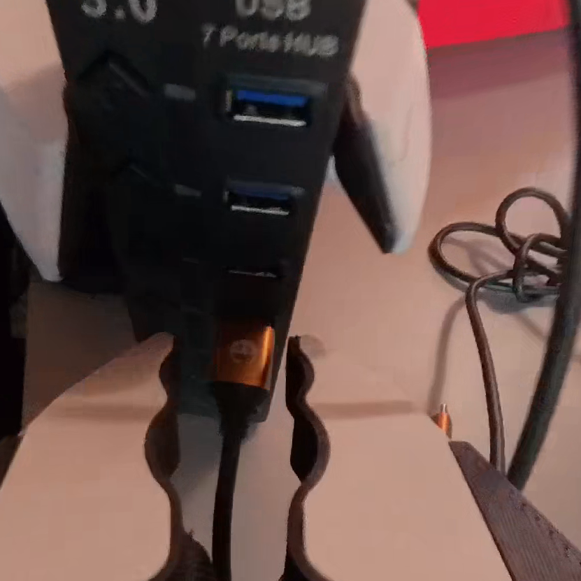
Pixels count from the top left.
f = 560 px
**how far away is the spot at x=402, y=46 from the camera in this shot
I need it in metres.**
0.123 m

**For this photo, is the spot at x=135, y=441 or the spot at x=523, y=412 closer to the camera?**
the spot at x=135, y=441

**I want the depth gap: how far behind the spot at x=119, y=443 is the spot at x=221, y=340 in metres?**
0.048 m

**Would you say the spot at x=496, y=284 sits under 0.1 m away from the camera? (Y/N)**
N

